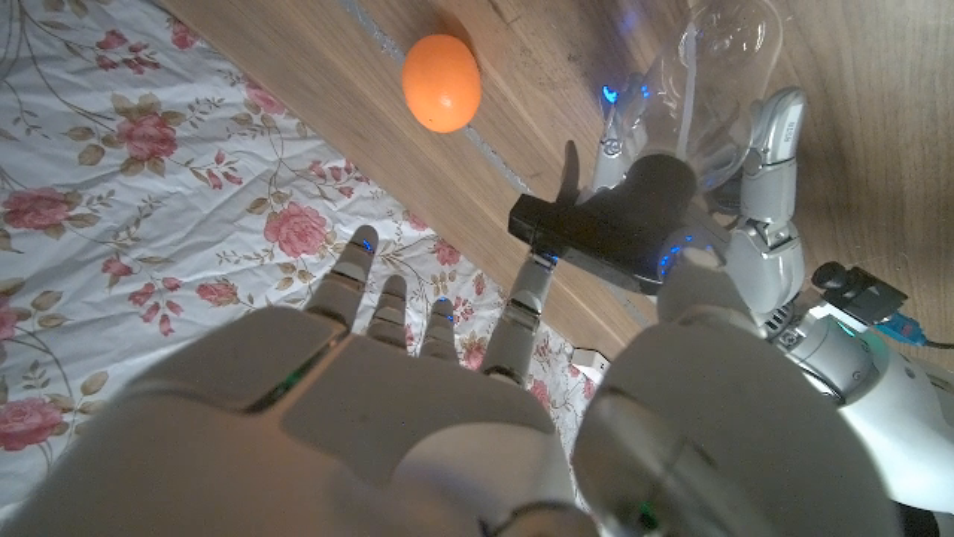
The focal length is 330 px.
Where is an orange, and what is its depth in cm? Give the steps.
Location: (441, 82)
Endpoints: (403, 83), (479, 83)
Apparent span = 479 - 403 = 76 px
Real span ~ 6.7 cm
Depth = focal length * real span / apparent span = 330 * 6.7 / 76 = 29.1 cm
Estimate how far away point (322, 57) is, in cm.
39.1
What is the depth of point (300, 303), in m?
0.508
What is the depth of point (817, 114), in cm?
25.1
